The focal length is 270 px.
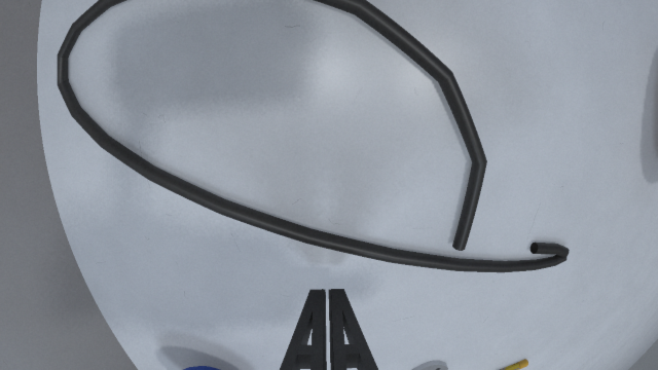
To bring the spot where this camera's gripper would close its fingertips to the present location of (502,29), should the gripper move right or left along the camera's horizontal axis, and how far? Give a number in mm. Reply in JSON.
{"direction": "right", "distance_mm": 58}

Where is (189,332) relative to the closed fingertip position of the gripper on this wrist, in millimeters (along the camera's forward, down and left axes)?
(35, 46, 80)

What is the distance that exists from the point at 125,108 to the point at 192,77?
0.031m

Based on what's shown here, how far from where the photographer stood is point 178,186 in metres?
0.084

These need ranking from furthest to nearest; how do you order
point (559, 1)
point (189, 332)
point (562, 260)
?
point (189, 332), point (562, 260), point (559, 1)

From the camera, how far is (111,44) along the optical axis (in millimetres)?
67

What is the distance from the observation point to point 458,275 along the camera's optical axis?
4.33 inches

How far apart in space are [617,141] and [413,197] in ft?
0.390

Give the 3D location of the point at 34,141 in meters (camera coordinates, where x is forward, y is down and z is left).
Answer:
(0.272, -0.076, 0.510)

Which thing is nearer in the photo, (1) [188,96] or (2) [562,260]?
(1) [188,96]

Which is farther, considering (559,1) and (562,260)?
(562,260)

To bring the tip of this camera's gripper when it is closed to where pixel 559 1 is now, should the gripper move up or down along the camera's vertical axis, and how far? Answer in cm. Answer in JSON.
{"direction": "up", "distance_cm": 10.8}

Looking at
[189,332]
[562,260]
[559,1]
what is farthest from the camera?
[189,332]

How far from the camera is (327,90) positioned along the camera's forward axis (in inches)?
3.06

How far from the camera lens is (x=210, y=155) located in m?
0.085

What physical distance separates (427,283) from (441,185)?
1.88 inches

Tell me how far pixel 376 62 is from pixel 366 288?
8.8 cm

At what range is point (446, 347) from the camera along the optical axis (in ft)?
0.451

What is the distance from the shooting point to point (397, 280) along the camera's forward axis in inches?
4.31

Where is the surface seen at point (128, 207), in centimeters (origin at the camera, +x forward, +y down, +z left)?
(9.4, 0.9, 8.5)

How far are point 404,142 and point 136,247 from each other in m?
0.122

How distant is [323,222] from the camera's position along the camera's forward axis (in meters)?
0.097

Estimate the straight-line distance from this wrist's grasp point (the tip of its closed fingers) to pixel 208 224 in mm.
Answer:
52

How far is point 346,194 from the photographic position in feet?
0.302

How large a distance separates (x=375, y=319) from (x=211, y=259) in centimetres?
8.1

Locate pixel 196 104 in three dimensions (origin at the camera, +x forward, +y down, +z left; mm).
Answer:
(78, -26, 42)
